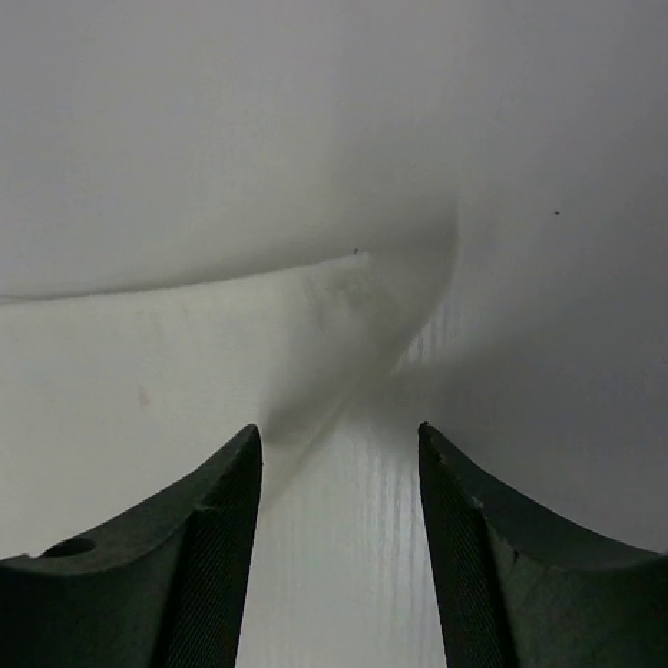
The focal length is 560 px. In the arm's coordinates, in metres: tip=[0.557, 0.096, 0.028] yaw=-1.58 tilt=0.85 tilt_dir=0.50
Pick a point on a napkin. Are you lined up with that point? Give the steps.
Napkin: pixel (105, 402)
Where the gripper would land, going straight down: (362, 411)
Gap right in the picture ≈ -0.112 m
Gap up in the picture ≈ -0.011 m
Picture right, in the arm's axes = (cos(yaw), sin(yaw)) = (cos(-1.58), sin(-1.58)) = (-0.009, -1.000)
Picture up, in the arm's axes = (-sin(yaw), cos(yaw)) = (1.000, -0.009)
Move = gap right × picture right + gap up × picture up = -0.112 × (-0.009, -1.000) + (-0.011) × (1.000, -0.009) = (-0.010, 0.112) m
New position = tip + move = (0.557, 0.096) + (-0.010, 0.112) = (0.547, 0.208) m
Distance to move = √((-0.010)² + 0.112²) = 0.112 m
Lined up (within 0.02 m)? 0.112 ≥ 0.02, so no
